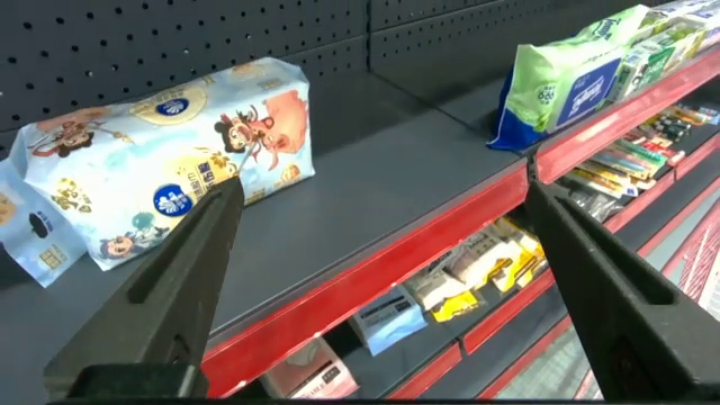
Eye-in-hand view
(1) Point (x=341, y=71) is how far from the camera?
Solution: roughly 56.0 cm
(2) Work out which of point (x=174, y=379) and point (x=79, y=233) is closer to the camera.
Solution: point (x=174, y=379)
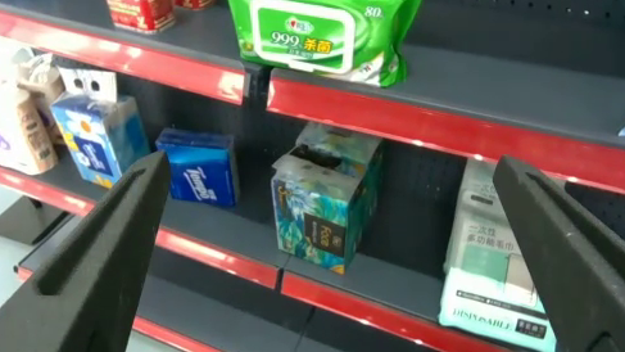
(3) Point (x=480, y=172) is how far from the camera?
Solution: roughly 75.4 cm
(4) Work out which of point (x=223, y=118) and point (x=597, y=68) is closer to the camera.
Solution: point (x=597, y=68)
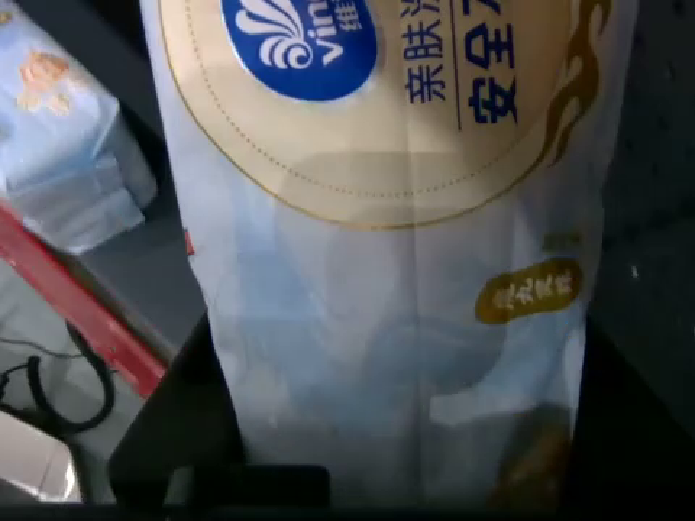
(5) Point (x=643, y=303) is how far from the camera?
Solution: roughly 41.0 cm
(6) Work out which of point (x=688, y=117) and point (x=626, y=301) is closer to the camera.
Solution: point (x=688, y=117)
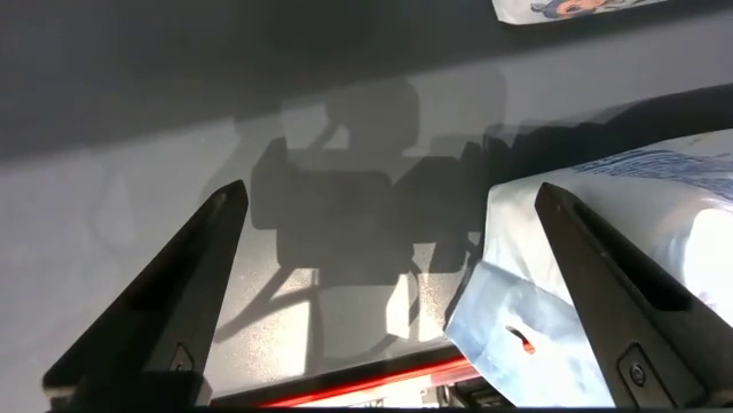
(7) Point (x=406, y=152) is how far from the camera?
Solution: roughly 18.5 cm
